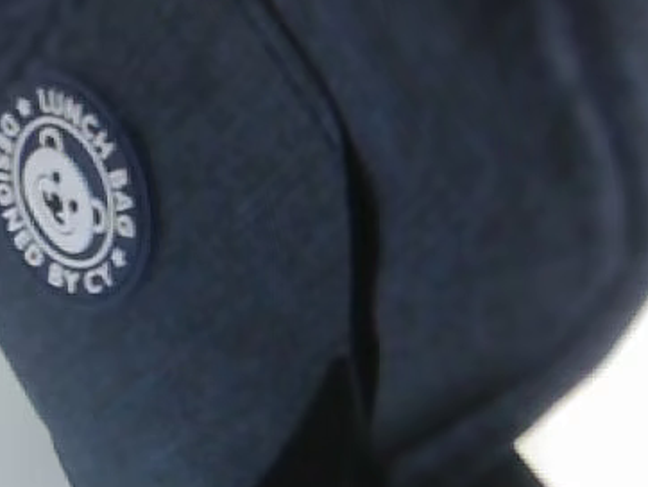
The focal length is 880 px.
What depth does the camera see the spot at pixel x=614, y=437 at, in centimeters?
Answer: 25.8 centimeters
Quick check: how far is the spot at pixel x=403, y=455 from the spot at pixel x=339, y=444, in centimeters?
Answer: 0.7 centimeters
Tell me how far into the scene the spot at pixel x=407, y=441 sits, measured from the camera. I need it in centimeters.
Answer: 9.4 centimeters
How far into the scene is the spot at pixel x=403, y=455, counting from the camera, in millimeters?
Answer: 95 millimeters
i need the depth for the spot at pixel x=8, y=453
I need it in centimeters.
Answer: 20.0 centimeters
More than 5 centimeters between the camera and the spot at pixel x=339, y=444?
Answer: yes
